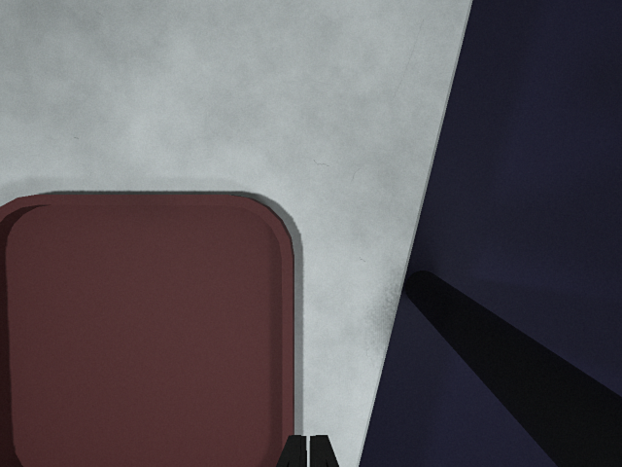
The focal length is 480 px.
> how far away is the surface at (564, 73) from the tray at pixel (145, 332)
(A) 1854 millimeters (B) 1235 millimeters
B
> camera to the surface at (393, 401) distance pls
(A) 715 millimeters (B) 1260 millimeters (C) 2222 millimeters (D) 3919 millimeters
B
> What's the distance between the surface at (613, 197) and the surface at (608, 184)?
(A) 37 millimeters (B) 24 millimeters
A
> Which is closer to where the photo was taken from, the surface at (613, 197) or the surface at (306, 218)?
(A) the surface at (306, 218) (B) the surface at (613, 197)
A
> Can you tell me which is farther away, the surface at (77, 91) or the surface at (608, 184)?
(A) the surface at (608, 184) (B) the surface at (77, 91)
A
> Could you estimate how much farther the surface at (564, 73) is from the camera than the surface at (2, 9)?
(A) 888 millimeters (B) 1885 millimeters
A
